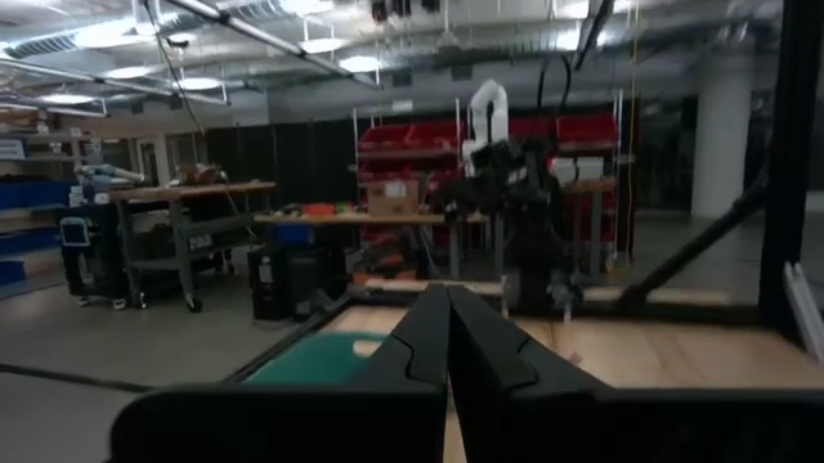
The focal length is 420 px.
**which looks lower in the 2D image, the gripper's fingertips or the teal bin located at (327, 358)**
the teal bin located at (327, 358)

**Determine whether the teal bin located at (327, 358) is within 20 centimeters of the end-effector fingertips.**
no

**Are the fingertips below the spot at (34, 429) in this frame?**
no

